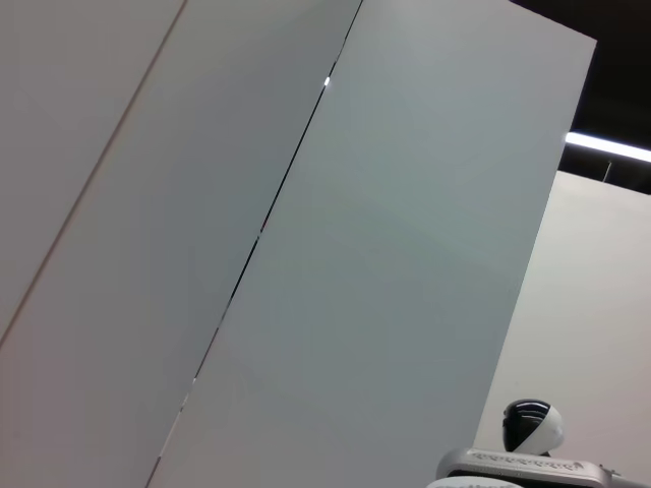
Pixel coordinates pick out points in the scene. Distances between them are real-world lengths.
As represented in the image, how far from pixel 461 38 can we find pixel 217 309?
22.83 inches

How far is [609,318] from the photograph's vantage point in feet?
9.449

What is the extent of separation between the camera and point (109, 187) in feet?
1.721

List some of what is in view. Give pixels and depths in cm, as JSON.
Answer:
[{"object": "ceiling strip light", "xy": [608, 146], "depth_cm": 400.3}]

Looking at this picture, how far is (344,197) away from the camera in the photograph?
0.914 metres

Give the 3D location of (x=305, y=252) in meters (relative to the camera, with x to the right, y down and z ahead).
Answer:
(-0.019, 0.009, 0.888)

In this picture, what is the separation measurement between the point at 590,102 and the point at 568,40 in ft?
10.870

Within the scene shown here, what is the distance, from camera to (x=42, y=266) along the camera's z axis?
478 mm

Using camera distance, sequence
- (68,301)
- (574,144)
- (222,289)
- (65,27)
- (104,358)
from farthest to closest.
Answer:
(574,144) → (222,289) → (104,358) → (68,301) → (65,27)

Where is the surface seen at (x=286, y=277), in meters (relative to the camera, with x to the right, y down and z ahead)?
(-0.046, 0.043, 0.877)

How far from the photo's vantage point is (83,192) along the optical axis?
49.7cm

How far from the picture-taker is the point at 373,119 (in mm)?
951

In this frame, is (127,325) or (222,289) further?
(222,289)

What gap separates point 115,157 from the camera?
0.519m

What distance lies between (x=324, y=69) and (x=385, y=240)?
272 mm

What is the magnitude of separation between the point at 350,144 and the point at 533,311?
7.125 feet

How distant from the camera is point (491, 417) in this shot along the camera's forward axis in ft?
8.523

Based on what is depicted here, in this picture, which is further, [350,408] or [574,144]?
[574,144]
